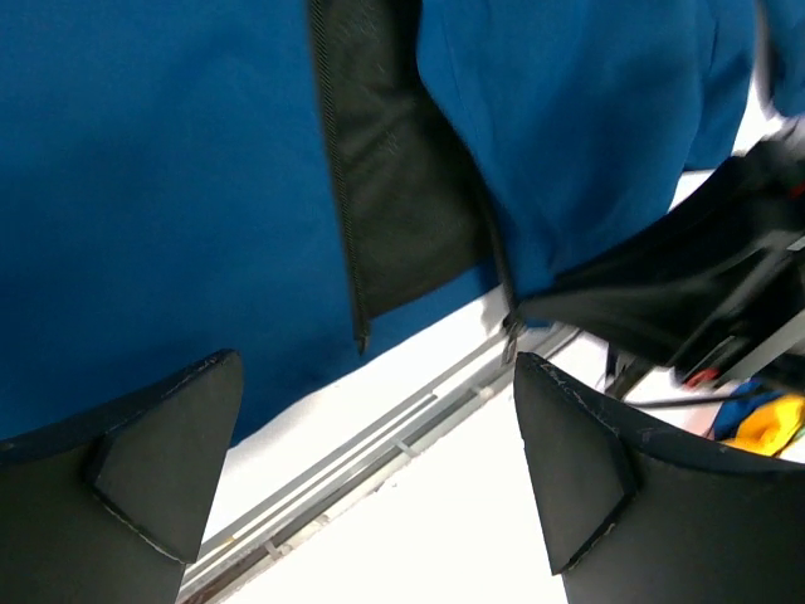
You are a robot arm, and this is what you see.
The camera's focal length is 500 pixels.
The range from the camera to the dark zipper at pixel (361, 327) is 0.238 m.
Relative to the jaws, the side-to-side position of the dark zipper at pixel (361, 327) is 0.010 m to the left.
